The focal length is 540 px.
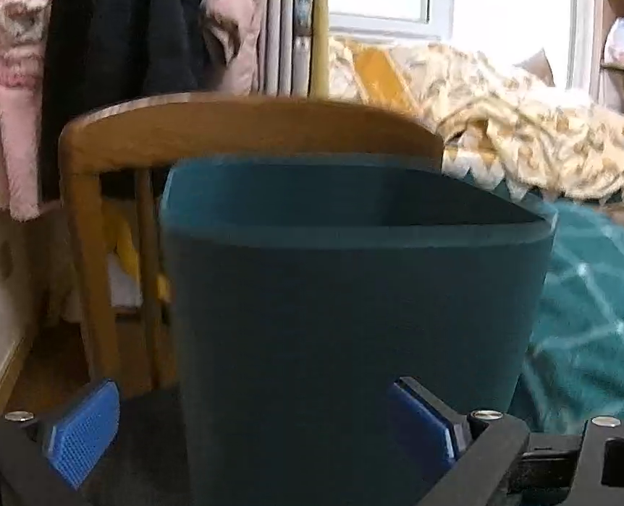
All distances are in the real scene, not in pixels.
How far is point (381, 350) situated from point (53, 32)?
99.0 centimetres

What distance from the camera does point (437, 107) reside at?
1724 millimetres

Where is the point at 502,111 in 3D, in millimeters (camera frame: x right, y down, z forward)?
(655, -475, 1717)

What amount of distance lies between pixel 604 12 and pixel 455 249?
274.0cm

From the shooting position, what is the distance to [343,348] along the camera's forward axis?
0.800ft

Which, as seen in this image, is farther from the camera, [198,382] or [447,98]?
[447,98]

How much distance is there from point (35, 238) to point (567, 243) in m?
1.386

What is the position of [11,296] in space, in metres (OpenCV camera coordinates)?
(-0.778, 0.113, 1.254)

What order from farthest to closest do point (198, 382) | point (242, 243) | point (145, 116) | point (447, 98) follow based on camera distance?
1. point (447, 98)
2. point (145, 116)
3. point (198, 382)
4. point (242, 243)

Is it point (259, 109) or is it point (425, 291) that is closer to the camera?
point (425, 291)

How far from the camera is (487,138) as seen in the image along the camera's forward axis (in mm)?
1703

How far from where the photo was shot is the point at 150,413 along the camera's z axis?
1.887 feet

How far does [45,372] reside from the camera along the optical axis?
127.6 centimetres

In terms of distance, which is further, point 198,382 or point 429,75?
point 429,75

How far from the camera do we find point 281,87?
1.357 m

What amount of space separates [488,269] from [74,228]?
1.427ft

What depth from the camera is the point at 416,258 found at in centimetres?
23.1

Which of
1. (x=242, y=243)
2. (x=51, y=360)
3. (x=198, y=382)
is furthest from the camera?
(x=51, y=360)

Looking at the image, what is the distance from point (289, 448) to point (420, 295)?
106 millimetres

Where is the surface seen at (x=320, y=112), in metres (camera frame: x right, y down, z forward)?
(0.011, -0.163, 0.616)

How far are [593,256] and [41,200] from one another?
1038mm

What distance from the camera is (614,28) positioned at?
86.35 inches

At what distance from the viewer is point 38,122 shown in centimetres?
99.3
